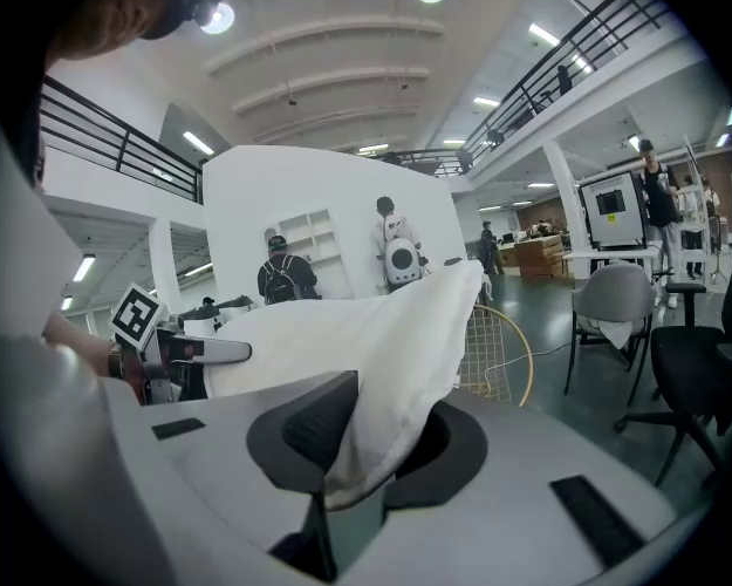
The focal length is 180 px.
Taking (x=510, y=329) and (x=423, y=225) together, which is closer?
(x=510, y=329)

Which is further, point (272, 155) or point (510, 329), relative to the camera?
point (272, 155)

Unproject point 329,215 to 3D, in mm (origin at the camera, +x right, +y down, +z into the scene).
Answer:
(-489, -1039, 2234)

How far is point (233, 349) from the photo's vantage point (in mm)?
186

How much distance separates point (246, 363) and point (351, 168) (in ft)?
9.246

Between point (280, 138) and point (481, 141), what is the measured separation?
6110 mm

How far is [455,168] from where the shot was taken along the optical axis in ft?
13.012

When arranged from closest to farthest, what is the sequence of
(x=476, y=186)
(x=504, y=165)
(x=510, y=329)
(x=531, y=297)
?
(x=510, y=329)
(x=531, y=297)
(x=504, y=165)
(x=476, y=186)

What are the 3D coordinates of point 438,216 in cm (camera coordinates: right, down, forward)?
(109.6, -116.2, 244.0)

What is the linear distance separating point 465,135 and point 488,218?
11.253ft

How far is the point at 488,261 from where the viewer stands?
4294mm

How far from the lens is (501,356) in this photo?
1278mm

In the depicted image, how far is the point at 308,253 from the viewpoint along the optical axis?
7.544 ft

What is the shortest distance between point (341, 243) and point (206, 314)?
5.897 feet

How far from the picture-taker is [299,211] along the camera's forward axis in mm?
2271

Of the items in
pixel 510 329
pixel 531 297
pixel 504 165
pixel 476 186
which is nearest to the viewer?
pixel 510 329

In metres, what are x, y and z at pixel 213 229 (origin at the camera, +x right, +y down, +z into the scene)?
(-2.543, -1.049, 2.348)

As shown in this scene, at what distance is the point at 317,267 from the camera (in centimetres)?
239.4

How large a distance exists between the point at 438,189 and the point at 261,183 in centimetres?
272.5

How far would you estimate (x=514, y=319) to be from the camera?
171.4cm

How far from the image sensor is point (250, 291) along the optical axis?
241.9 centimetres

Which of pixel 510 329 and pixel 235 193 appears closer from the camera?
pixel 510 329

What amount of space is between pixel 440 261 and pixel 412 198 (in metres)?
1.035
